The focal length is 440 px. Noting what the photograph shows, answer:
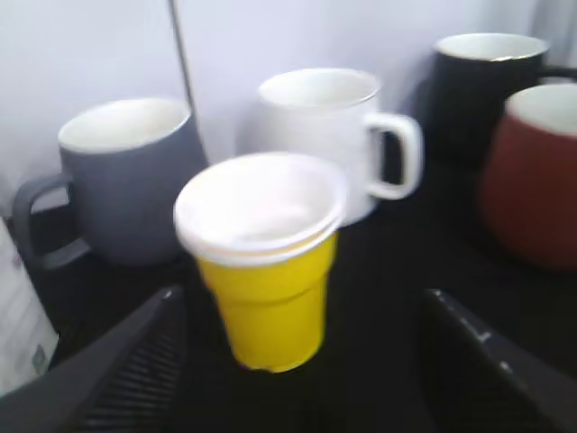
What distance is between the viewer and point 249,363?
0.827 feet

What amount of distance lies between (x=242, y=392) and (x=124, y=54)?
0.293 m

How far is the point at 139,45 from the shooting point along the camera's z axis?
15.06 inches

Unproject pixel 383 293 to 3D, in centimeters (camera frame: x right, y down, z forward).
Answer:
(6.1, 5.9, 28.7)

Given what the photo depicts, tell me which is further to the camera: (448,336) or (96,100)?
(96,100)

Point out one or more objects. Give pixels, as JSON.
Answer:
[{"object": "cup", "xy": [270, 299]}]

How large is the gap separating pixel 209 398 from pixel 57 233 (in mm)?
233

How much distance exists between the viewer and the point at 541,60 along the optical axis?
15.55 inches

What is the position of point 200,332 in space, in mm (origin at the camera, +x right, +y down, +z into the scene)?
(-55, 81, 278)

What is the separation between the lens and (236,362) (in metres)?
0.258

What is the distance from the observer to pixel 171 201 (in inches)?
12.91

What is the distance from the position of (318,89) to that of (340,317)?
0.742 feet

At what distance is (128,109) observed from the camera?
0.388 m

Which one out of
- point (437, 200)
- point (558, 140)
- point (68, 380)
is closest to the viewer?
point (68, 380)

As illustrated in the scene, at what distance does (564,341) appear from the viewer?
0.246 metres

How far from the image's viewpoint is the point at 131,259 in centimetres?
32.7

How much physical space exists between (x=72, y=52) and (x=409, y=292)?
0.323m

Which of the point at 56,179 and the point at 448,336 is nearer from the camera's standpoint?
the point at 448,336
